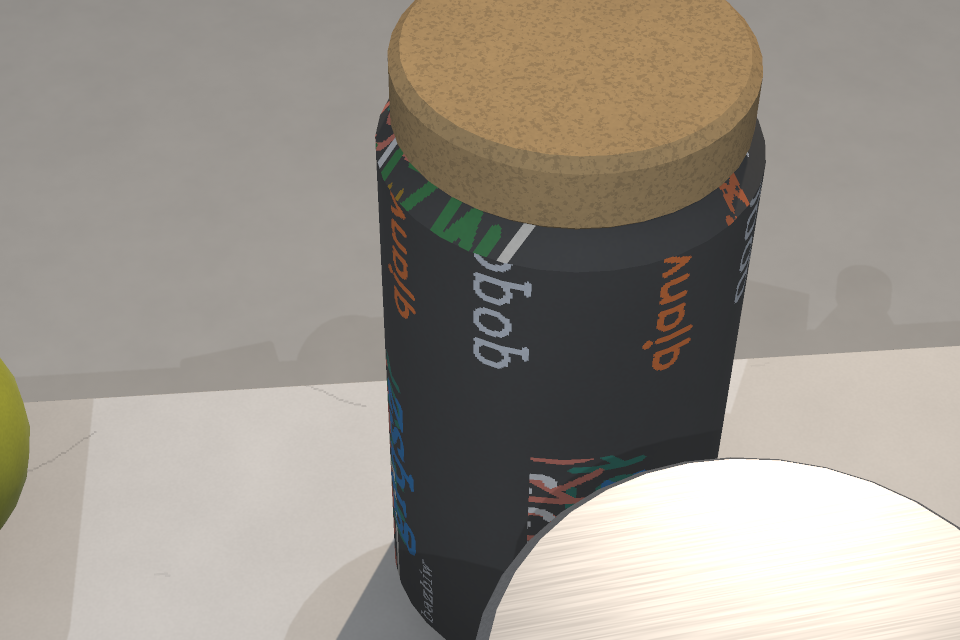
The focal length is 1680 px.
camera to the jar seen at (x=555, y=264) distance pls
Around 269 mm.

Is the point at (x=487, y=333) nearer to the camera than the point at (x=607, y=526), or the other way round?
The point at (x=607, y=526).

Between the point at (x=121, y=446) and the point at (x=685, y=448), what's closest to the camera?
The point at (x=685, y=448).

